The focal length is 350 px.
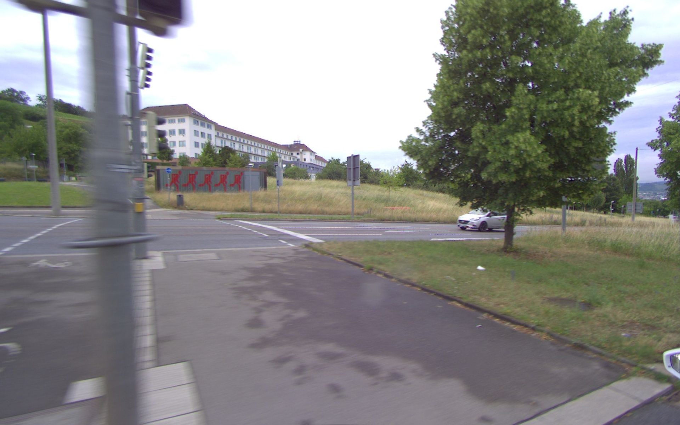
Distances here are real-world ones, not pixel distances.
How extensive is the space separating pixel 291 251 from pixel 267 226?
713 centimetres

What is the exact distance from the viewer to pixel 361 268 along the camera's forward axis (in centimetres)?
722

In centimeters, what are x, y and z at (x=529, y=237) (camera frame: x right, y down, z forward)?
(738, 86, 1378)

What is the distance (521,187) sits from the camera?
28.8 feet

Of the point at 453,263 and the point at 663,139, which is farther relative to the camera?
the point at 663,139

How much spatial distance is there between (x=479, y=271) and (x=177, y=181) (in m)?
38.6

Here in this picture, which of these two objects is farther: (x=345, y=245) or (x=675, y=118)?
(x=675, y=118)

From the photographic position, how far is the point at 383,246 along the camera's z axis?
9324 millimetres

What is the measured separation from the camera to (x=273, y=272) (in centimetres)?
645

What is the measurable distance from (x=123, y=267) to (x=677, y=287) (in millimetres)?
10227

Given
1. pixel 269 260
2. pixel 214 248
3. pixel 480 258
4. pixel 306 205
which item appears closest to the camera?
pixel 269 260

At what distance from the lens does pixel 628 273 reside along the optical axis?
7.58m

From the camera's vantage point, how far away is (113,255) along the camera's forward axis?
7.21m

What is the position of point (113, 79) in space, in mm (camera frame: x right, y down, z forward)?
(-1130, -643, 1719)

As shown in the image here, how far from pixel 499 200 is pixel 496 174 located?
51.7 inches

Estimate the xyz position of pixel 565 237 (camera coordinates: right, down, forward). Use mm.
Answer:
(8382, 804, 13125)

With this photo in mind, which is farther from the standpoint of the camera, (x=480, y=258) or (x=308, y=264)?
(x=480, y=258)

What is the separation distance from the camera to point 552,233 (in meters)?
15.3

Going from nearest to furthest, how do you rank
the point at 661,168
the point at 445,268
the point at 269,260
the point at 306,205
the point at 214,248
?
1. the point at 445,268
2. the point at 269,260
3. the point at 214,248
4. the point at 661,168
5. the point at 306,205

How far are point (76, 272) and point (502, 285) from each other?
7.13 meters

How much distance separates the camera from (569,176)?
9479mm

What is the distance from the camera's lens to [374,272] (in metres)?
6.90

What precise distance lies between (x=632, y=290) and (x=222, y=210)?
918 inches
